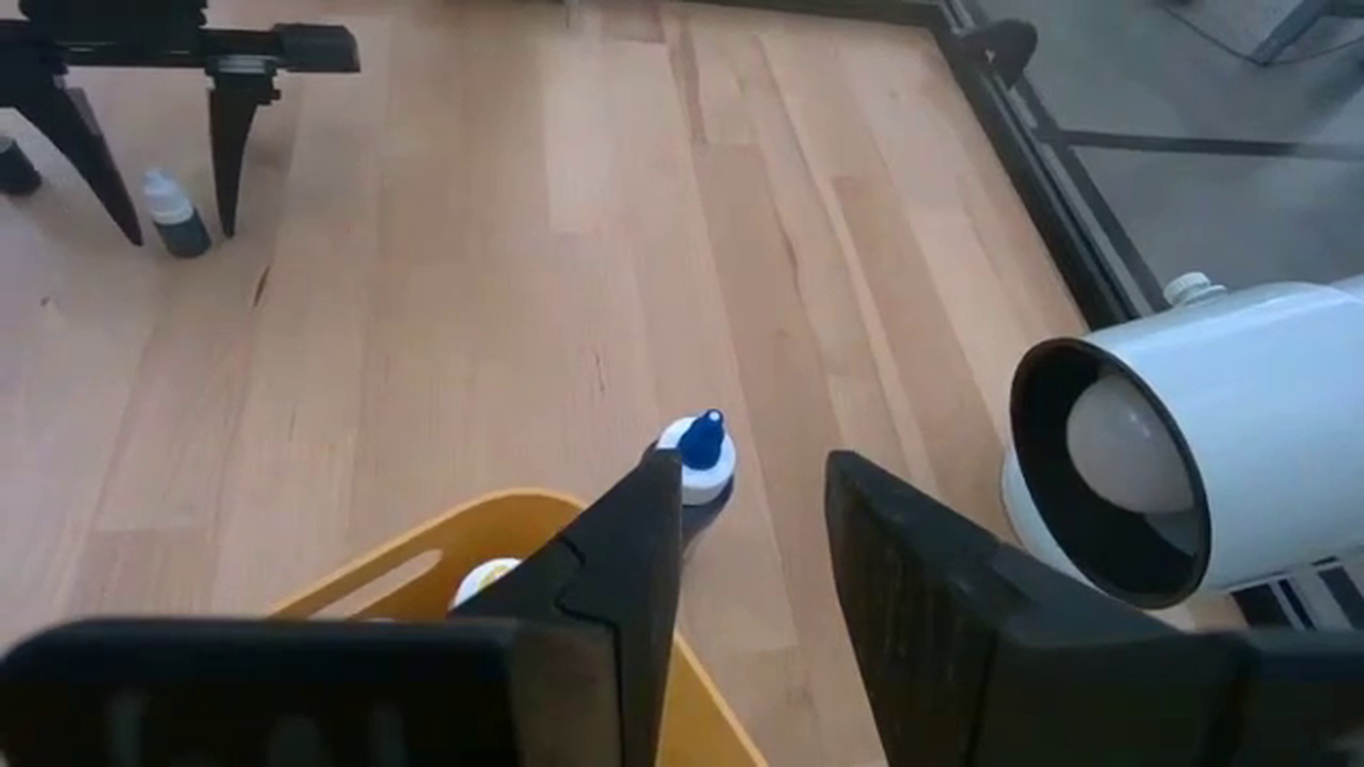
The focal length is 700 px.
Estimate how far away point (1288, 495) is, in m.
0.225
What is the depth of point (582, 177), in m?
0.424
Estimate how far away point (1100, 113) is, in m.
2.142
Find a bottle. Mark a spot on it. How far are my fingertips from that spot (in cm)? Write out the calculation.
Where the fingertips would meet: at (747, 499), depth: about 10.9 cm
Bottle: at (173, 211), depth: about 32.1 cm
Ahead = object depth - fingertip depth = 32.1 - 10.9 = 21.2 cm
Right of the fingertips: about -24.6 cm
Down from the fingertips: about -9.7 cm
Distance = sqrt(ahead^2 + right^2 + down^2) = sqrt(21.2^2 + (-24.6)^2 + (-9.7)^2) = 33.9 cm
